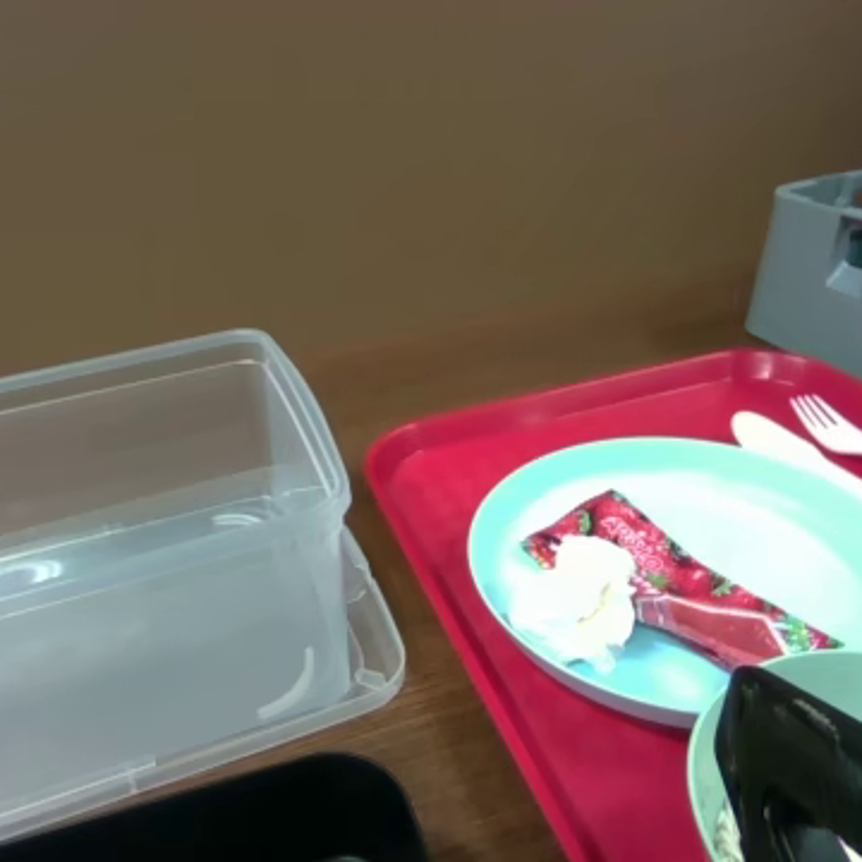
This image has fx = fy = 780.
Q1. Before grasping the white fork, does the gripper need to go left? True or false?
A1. false

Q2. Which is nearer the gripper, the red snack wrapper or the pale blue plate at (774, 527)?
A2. the red snack wrapper

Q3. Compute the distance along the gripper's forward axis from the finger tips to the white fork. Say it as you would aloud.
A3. thirty-one centimetres

